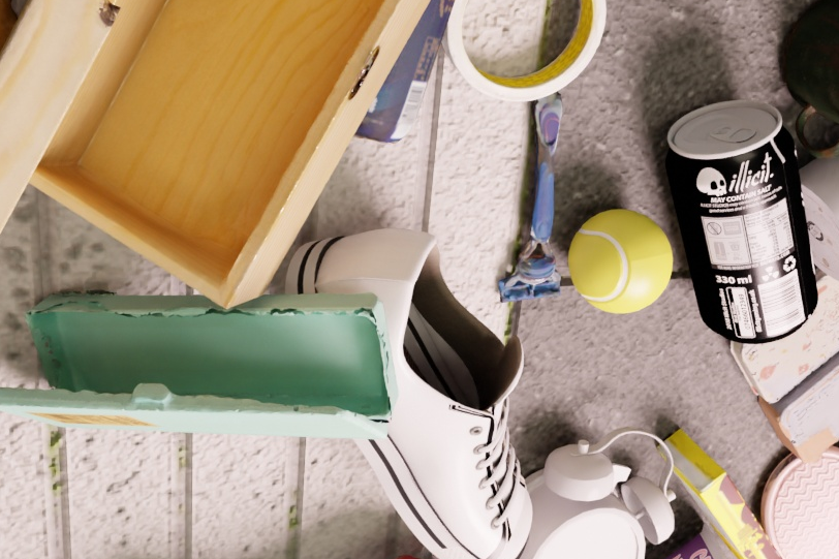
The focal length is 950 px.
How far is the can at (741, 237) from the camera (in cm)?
61.4
